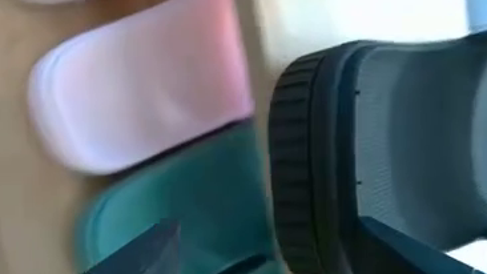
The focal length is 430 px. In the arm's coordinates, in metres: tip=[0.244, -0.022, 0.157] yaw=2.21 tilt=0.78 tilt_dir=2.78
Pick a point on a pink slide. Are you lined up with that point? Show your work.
Pink slide: at (139, 85)
Going straight down, the gripper lands at: (49, 201)
Offset right in the picture ~ 0.042 m
Offset up in the picture ~ 0.067 m
Picture right, in the arm's axes = (cos(yaw), sin(yaw)) = (cos(2.21), sin(2.21)) = (-0.597, 0.803)
Picture up, in the arm's axes = (-sin(yaw), cos(yaw)) = (-0.803, -0.597)
Move = offset right * picture right + offset up * picture up = 0.042 * (-0.597, 0.803) + 0.067 * (-0.803, -0.597) = (-0.079, -0.006) m
Goal = tip + move = (0.244, -0.022) + (-0.079, -0.006) = (0.165, -0.028) m
Length of the move = sqrt((-0.079)**2 + (-0.006)**2) = 0.079 m
Lined up (within 0.02 m)? 0.079 >= 0.02, so no
